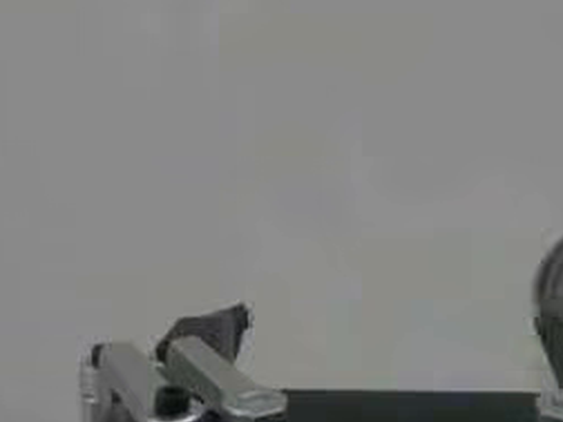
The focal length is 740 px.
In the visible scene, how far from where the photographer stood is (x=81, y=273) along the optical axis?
0.650 meters

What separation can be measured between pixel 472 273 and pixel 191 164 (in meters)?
0.259

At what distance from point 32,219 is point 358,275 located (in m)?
0.279

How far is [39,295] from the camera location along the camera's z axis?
65.5 cm

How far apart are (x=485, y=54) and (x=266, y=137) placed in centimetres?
20.0

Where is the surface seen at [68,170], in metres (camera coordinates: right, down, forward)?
(-0.176, -0.035, 0.638)

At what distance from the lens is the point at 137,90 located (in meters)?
0.625

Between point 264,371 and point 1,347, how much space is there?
223 millimetres

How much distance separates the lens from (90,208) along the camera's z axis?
64.2cm

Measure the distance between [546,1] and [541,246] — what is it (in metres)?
0.213

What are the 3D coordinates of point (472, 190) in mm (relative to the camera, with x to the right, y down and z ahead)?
(166, -17, 623)

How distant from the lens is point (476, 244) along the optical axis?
63.0 centimetres

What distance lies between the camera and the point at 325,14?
1.994 ft

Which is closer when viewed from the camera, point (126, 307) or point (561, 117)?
point (561, 117)

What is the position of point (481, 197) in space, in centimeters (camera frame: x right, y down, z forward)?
(17.3, -1.1, 62.3)

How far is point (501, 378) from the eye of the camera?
644 millimetres

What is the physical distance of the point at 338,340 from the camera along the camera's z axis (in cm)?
64.9

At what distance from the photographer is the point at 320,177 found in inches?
24.74

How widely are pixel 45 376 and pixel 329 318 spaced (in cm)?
24.6
